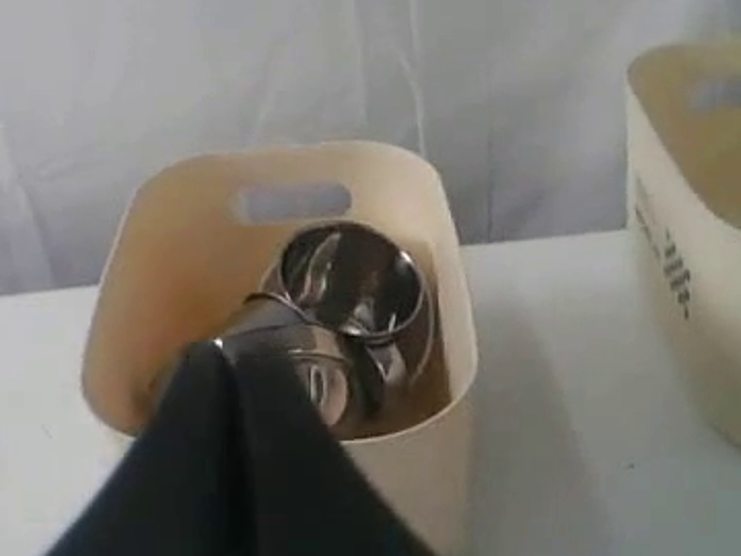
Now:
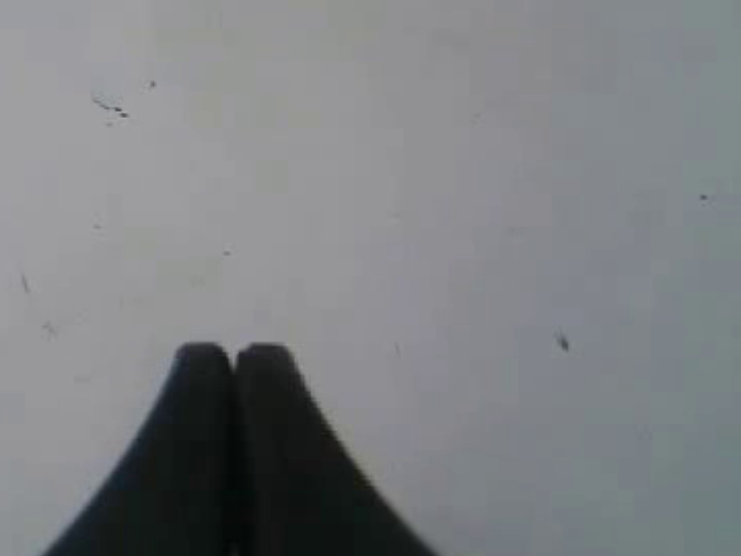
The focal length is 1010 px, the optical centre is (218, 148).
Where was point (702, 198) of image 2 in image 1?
out of view
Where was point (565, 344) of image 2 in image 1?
out of view
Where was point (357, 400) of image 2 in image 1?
out of view
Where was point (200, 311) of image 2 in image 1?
out of view
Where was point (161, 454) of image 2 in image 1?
on the gripper
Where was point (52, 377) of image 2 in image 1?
out of view
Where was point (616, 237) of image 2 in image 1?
out of view
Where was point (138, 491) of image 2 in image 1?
on the gripper
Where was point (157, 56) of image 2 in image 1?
out of view
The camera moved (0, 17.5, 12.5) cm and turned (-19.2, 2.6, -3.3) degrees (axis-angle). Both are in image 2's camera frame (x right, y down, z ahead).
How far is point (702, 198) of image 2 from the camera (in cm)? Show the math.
In image 1: out of view, so can't triangulate
Depth by eye ≈ 28.7 cm
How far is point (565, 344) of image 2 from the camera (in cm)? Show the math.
In image 1: out of view, so can't triangulate
Depth by eye ≈ 25.7 cm
